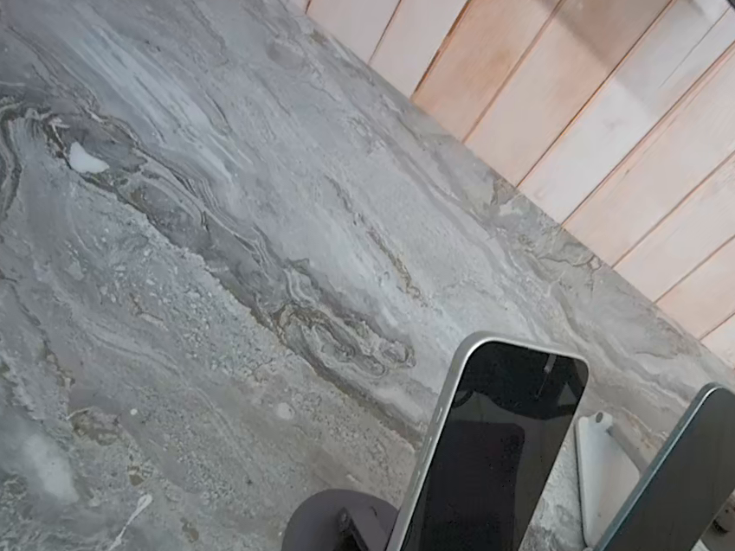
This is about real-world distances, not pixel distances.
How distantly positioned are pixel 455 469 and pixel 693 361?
0.52 metres

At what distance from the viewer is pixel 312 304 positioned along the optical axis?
404 millimetres

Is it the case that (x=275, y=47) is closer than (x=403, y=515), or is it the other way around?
(x=403, y=515)

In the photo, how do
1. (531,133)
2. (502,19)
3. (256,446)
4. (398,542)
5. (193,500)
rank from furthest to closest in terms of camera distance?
(531,133) → (502,19) → (256,446) → (193,500) → (398,542)

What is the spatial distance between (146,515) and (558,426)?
19.4cm

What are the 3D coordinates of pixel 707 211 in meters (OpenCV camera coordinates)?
(0.360, -0.064, 0.577)

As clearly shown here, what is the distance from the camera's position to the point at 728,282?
607 millimetres

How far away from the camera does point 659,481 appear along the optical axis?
13.60 inches

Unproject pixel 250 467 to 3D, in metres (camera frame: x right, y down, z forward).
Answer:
(-0.060, 0.097, 0.314)

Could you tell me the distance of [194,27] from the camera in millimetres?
517

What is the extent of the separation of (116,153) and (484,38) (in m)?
0.34

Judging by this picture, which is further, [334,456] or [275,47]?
[275,47]

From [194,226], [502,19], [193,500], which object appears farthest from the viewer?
[502,19]

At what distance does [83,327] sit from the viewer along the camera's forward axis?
0.33 metres

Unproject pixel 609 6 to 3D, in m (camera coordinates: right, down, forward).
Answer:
(0.217, -0.220, 0.522)

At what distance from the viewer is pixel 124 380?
31.6 centimetres

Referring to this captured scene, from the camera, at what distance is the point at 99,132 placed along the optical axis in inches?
16.09

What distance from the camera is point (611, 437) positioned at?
44.1 cm

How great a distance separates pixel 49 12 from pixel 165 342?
0.24 m

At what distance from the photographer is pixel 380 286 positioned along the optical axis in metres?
0.44

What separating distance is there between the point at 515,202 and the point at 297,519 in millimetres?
413

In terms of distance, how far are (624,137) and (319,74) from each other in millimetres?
297

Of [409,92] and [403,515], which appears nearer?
[403,515]
